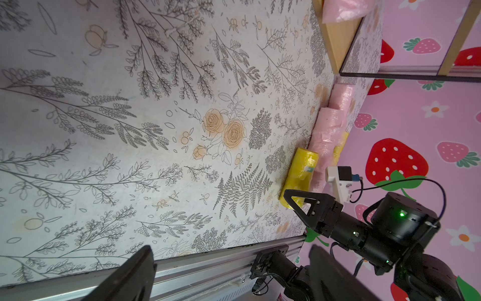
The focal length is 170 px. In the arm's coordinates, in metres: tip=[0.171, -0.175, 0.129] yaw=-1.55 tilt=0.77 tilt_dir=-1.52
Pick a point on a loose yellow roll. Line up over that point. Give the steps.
Loose yellow roll: pixel (299, 177)
Going straight down, the gripper lands at: (154, 171)
Error right in the image ≈ 0.281 m
Error up in the image ≈ -0.115 m
Image right, in the arm's axes = (cos(yaw), sin(yaw)) = (cos(-1.55), sin(-1.55)) = (0.021, -1.000)
Image up, in the arm's axes = (-sin(yaw), cos(yaw)) = (1.000, 0.021)
Move = error right × image right + error up × image up = 0.281 × (0.021, -1.000) + (-0.115) × (1.000, 0.021) = (-0.109, -0.283) m
Target = tip + move = (0.171, -0.175) + (-0.109, -0.283) = (0.062, -0.458) m
Distance to move = √((-0.109)² + (-0.283)²) = 0.303 m
Lined up before the move (within 0.02 m)? 0.303 ≥ 0.02, so no
